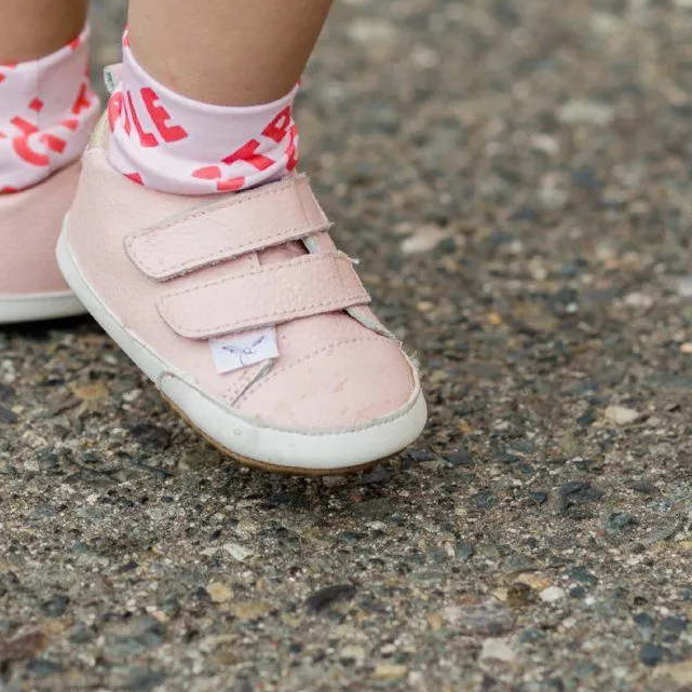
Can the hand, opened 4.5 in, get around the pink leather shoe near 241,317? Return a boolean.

true

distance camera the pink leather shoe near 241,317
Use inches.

roughly 29.2 in

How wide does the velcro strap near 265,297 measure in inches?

roughly 0.6 in

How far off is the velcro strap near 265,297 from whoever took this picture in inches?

roughly 29.2 in

